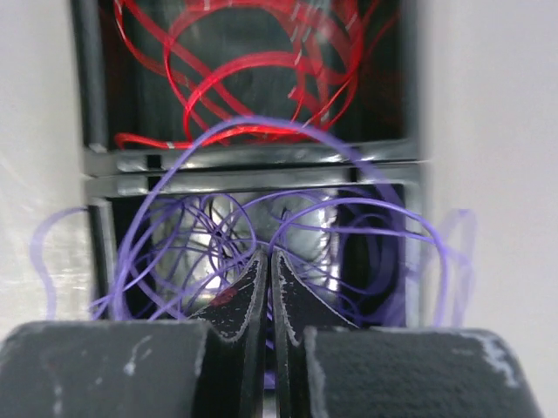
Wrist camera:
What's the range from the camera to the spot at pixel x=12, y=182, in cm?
22.5 centimeters.
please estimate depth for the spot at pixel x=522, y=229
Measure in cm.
About 24.7 centimeters from the camera.
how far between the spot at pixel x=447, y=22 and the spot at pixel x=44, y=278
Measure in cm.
They're about 32.7 centimeters apart.
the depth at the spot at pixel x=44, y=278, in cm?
The camera is 23.2 centimeters from the spot at pixel x=44, y=278.
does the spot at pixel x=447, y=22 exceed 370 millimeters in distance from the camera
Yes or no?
No
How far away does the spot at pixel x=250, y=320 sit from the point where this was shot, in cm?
I'd estimate 7.7 centimeters.
